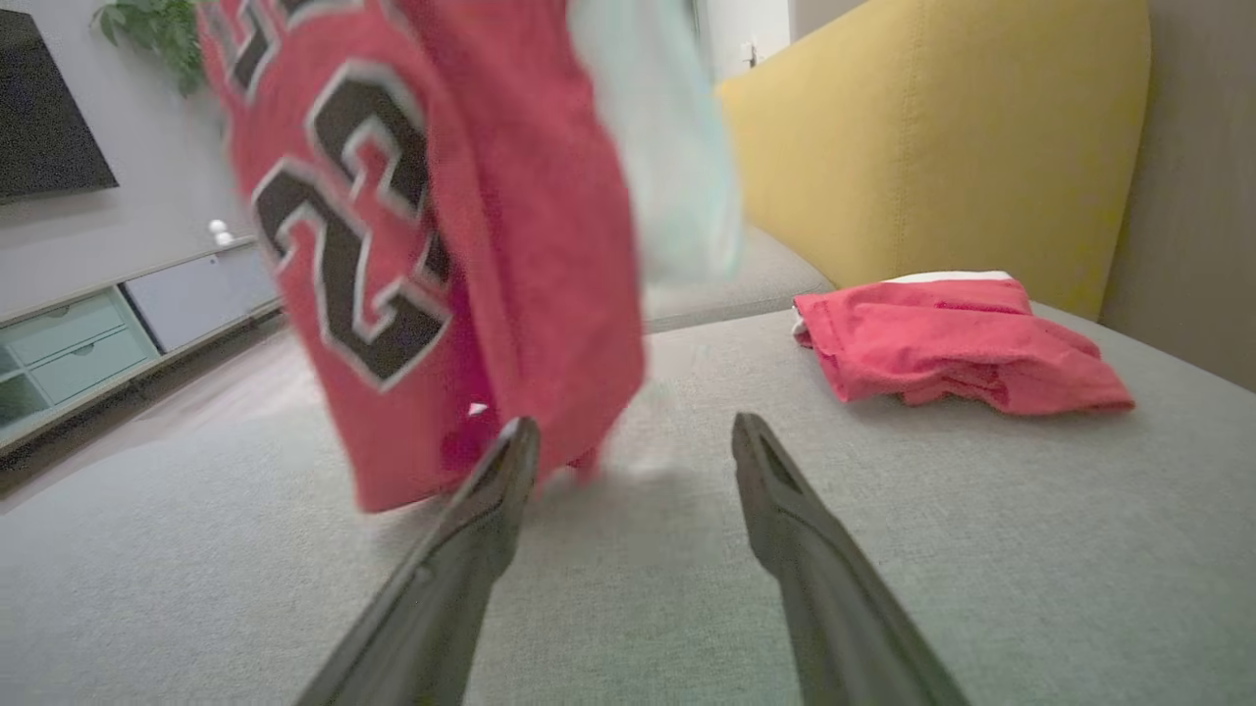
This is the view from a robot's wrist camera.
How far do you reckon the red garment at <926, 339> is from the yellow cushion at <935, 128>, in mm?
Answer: 391 mm
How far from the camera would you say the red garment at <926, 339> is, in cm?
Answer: 27.7 cm
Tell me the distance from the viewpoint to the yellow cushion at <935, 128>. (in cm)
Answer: 51.9 cm
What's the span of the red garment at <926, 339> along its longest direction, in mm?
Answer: 162 mm
